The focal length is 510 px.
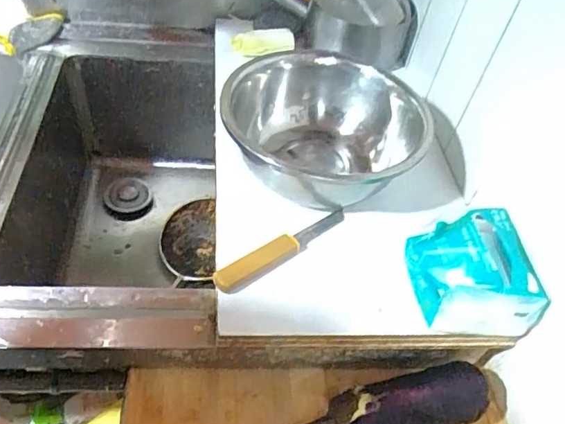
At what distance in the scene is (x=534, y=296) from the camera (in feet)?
1.530

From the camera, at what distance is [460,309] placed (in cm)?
47.7

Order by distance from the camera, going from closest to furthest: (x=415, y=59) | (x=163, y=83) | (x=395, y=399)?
(x=395, y=399)
(x=415, y=59)
(x=163, y=83)

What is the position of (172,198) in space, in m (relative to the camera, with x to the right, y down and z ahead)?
(-0.199, -0.024, 0.909)

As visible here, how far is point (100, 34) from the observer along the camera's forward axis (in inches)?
33.56

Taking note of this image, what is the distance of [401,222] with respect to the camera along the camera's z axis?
1.967ft

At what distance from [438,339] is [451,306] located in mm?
44

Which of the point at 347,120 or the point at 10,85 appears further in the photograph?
the point at 10,85

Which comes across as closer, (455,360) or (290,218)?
(455,360)

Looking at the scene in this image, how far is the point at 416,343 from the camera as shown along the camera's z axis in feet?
1.650

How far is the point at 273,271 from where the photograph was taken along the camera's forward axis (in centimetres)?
51.9

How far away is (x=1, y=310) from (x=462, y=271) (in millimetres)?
447

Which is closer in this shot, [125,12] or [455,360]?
[455,360]

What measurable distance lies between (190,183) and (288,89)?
1.141 ft

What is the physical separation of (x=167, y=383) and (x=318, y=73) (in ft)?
1.375

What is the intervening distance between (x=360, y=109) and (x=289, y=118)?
90 millimetres

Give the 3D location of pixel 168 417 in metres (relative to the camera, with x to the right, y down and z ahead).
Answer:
(-0.111, 0.200, 0.485)

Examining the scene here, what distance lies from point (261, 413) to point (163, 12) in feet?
2.156

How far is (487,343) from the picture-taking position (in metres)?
0.513

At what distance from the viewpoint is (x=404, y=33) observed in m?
0.749

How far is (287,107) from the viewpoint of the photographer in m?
0.648

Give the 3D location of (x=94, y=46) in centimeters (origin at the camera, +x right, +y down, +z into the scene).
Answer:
(-31.2, -27.5, 83.1)

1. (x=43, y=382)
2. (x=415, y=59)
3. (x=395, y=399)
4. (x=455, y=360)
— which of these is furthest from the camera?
(x=415, y=59)
